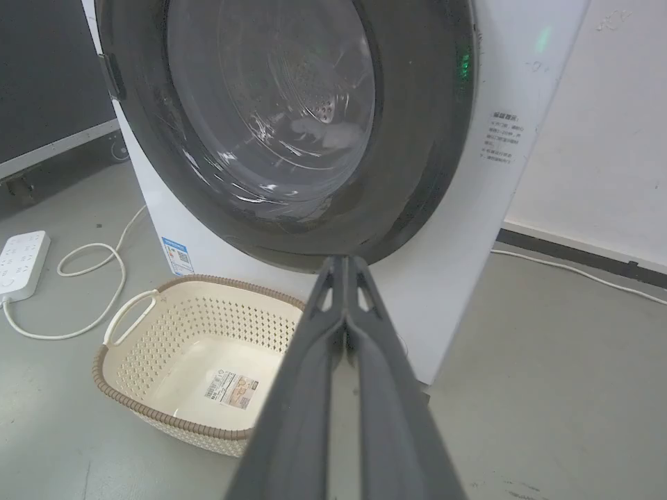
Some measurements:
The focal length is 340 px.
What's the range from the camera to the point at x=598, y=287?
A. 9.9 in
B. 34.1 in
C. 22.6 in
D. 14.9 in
B

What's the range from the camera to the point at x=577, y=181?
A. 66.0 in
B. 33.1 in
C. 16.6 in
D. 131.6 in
B

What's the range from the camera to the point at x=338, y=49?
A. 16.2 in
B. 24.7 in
A

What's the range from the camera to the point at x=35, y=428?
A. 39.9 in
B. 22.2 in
B

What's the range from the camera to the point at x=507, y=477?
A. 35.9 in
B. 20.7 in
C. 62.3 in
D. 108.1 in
B

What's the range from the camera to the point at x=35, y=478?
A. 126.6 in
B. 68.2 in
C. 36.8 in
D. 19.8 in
D

